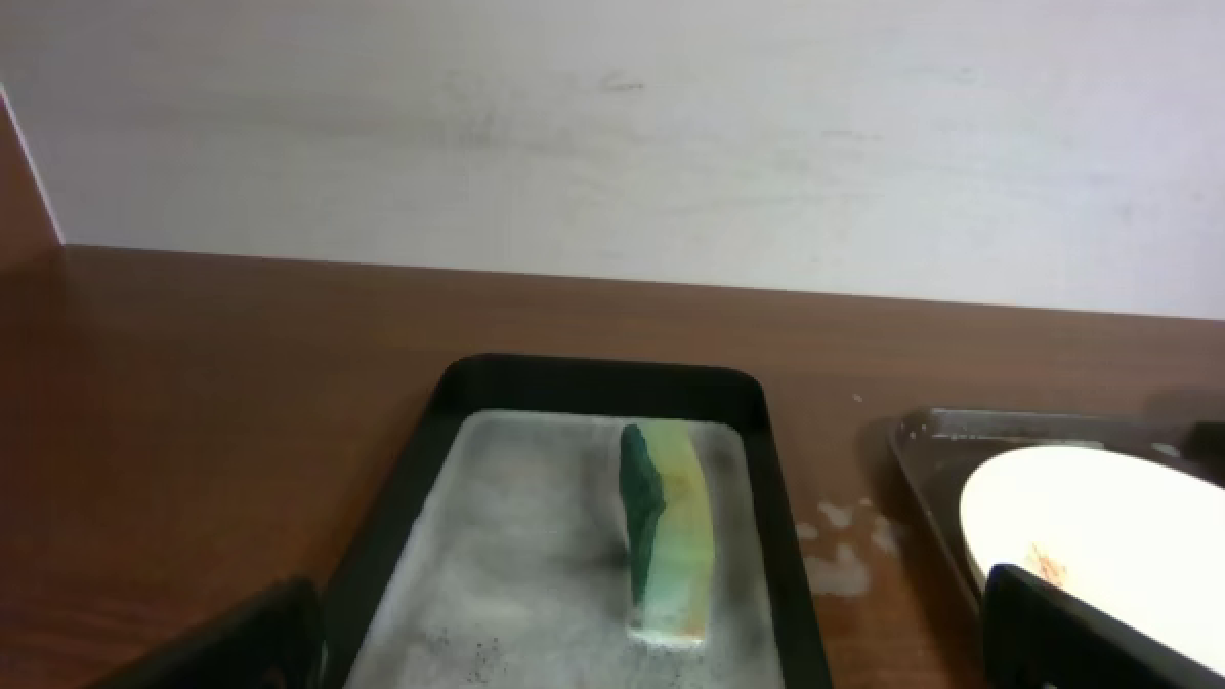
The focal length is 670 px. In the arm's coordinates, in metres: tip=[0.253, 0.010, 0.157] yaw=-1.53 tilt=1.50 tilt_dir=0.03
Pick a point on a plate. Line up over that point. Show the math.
Plate: pixel (1154, 544)
Going straight down, the gripper lands: below the picture
Error right in the picture ≈ 0.276 m
Error up in the picture ≈ 0.190 m
Picture right, in the arm's axes = (cos(yaw), sin(yaw)) = (cos(-1.53), sin(-1.53)) = (0.041, -0.999)
Picture up, in the arm's axes = (-sin(yaw), cos(yaw)) = (0.999, 0.041)
Move = error right * picture right + error up * picture up = 0.276 * (0.041, -0.999) + 0.190 * (0.999, 0.041) = (0.201, -0.268) m
Goal = tip + move = (0.253, 0.010) + (0.201, -0.268) = (0.454, -0.258) m
Length of the move = sqrt(0.201^2 + (-0.268)^2) = 0.335 m
Lined up before moving (within 0.02 m)? 0.335 >= 0.02, so no
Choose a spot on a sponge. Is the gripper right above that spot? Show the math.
Sponge: pixel (662, 480)
Going straight down, the gripper lands: below the picture
Error right in the picture ≈ 0.011 m
Error up in the picture ≈ 0.168 m
Picture right, in the arm's axes = (cos(yaw), sin(yaw)) = (cos(-1.53), sin(-1.53)) = (0.041, -0.999)
Picture up, in the arm's axes = (-sin(yaw), cos(yaw)) = (0.999, 0.041)
Move = error right * picture right + error up * picture up = 0.011 * (0.041, -0.999) + 0.168 * (0.999, 0.041) = (0.168, -0.004) m
Goal = tip + move = (0.253, 0.010) + (0.168, -0.004) = (0.421, 0.006) m
Length of the move = sqrt(0.168^2 + (-0.004)^2) = 0.168 m
Lined up (within 0.02 m)? 0.168 >= 0.02, so no
